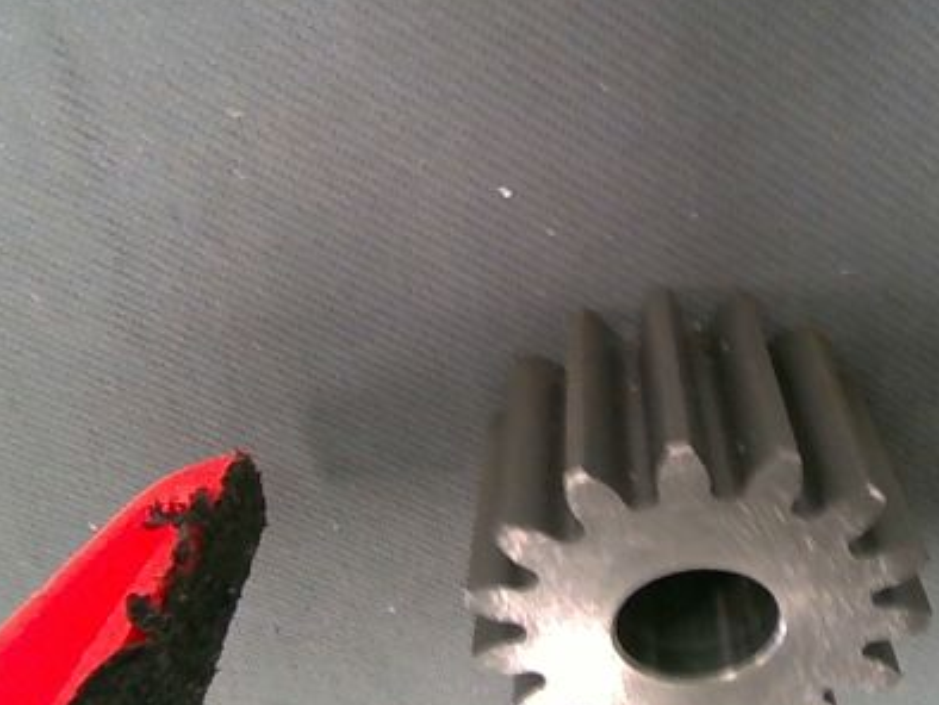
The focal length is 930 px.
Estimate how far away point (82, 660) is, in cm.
6.6
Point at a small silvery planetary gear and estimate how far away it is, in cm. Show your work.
Position in the image: (694, 560)
Opposite edges: (472, 544), (902, 506)
Apparent size = √((902 − 472)² + (544 − 506)²) = 432 px
Real size ≈ 3.9 cm
Depth = focal length × real size ÷ apparent size = 930 × 3.9 ÷ 432 = 8.4 cm
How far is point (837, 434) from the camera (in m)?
0.08
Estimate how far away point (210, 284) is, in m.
0.09
